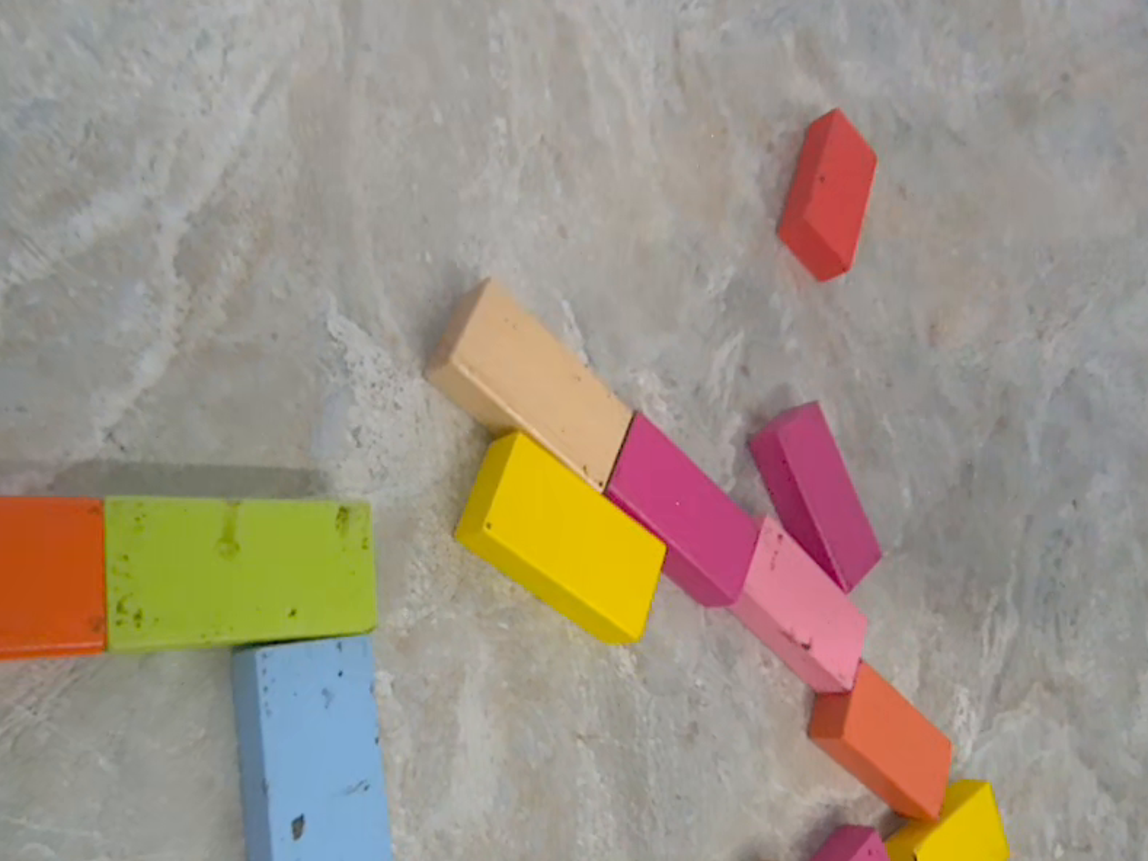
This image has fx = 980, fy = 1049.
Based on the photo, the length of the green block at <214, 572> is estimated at 57mm.
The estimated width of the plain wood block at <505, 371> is 31mm.
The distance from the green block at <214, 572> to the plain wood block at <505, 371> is 93mm.
